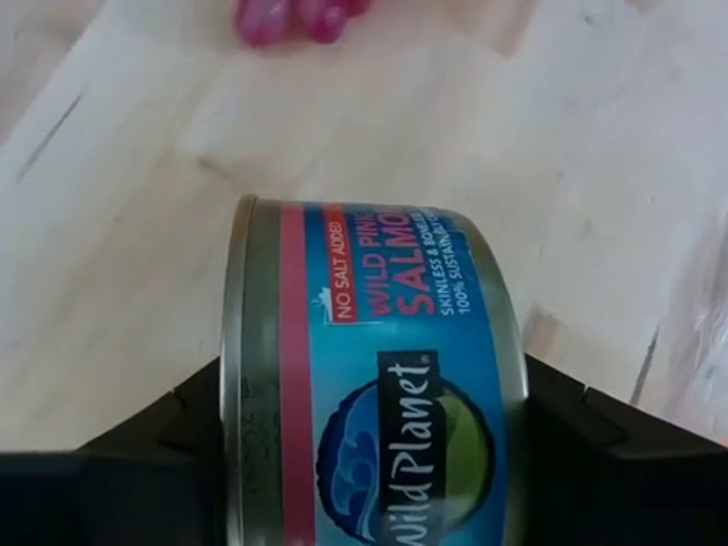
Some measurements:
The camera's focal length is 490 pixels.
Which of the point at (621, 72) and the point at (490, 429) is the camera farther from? the point at (621, 72)
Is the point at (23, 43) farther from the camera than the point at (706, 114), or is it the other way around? the point at (706, 114)
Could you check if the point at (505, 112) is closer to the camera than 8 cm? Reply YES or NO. NO
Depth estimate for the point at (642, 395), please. 17.3 cm
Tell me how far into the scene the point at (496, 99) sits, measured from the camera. 18.1 cm
